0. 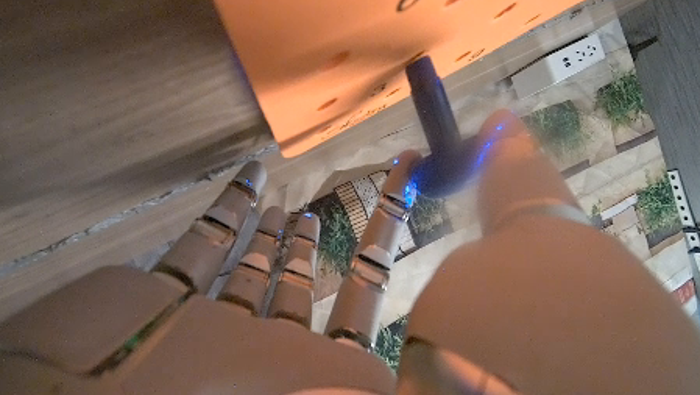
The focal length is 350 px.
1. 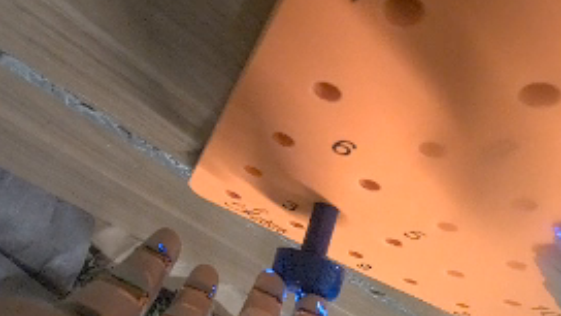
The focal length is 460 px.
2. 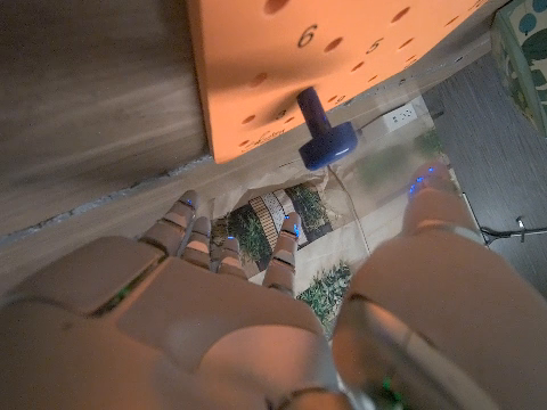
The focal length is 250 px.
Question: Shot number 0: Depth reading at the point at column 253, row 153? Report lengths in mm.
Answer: 205

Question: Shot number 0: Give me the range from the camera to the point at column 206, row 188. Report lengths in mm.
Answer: 226

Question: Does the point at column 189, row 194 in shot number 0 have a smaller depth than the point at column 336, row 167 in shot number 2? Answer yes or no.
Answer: Yes.

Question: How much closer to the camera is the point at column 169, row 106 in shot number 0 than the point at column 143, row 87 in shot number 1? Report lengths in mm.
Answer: 32

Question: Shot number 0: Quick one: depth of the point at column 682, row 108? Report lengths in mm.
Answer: 1562

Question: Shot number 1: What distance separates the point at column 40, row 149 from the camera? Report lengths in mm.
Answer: 187

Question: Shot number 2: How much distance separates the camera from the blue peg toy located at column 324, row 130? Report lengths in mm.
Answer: 152

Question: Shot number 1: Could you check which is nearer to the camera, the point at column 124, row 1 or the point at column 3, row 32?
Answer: point at column 124, row 1

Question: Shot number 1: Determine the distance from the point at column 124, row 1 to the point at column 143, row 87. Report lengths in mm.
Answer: 27

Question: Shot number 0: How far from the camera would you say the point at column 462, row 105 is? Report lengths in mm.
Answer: 633

